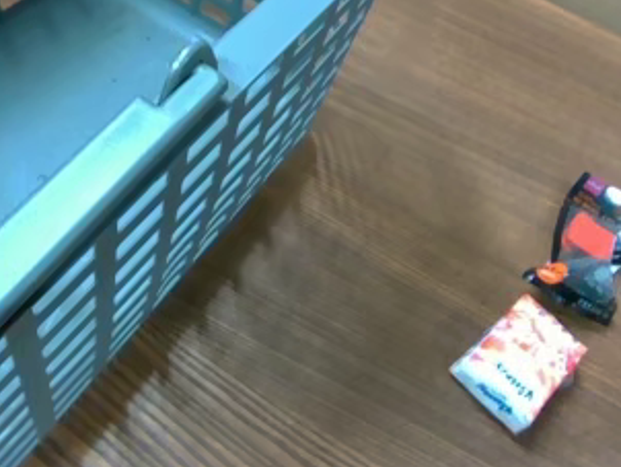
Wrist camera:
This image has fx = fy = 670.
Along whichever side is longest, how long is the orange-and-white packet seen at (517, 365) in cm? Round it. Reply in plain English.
It comes to about 7 centimetres.
